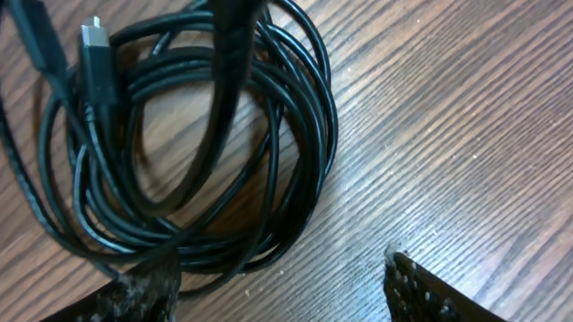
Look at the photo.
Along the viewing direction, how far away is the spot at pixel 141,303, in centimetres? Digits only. 7.2
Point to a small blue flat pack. No small blue flat pack in view.
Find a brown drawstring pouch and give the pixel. No brown drawstring pouch in this image.
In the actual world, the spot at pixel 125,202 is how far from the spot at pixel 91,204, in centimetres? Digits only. 1.9
